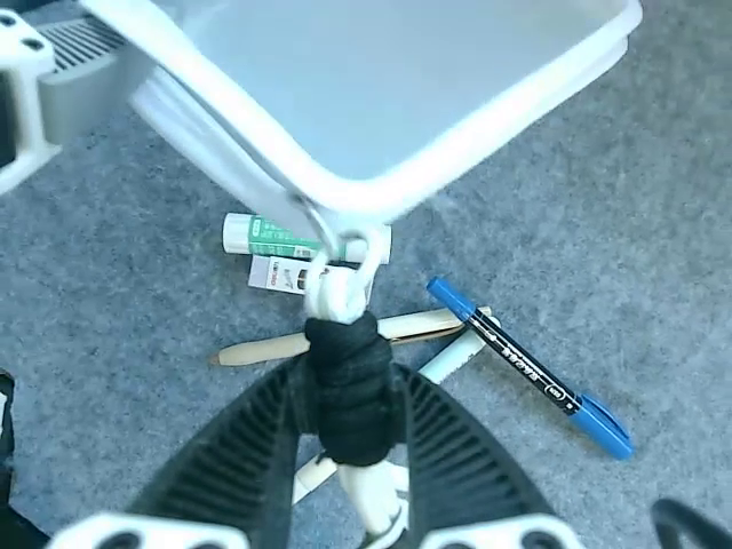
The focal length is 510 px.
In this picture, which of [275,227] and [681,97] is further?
[681,97]

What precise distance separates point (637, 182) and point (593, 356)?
9.8 centimetres

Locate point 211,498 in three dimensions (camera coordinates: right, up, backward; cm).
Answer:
(-2.7, -3.5, -8.2)

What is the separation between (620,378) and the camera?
28.1 centimetres

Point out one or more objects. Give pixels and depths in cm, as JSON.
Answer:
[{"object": "blue pen", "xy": [525, 372], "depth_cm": 26.1}, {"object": "green glue stick", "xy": [272, 237], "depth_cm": 25.3}, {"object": "small white tube", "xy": [237, 233], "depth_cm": 25.2}, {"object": "wooden pencil", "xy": [263, 349], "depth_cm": 26.4}]

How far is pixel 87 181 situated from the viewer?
265 mm

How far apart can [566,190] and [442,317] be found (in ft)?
0.322

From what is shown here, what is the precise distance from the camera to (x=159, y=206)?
10.52 inches

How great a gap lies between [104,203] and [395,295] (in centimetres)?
15.7

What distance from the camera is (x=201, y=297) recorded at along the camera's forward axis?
0.268m

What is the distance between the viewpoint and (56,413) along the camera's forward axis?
0.862ft

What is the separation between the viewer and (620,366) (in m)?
0.281

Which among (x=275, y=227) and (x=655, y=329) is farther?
(x=655, y=329)

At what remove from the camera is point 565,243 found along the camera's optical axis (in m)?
0.280

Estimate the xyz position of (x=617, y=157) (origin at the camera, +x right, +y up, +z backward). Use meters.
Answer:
(0.131, 0.065, -0.284)

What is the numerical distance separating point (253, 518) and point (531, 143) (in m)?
0.249

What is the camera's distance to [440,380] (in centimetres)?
26.7
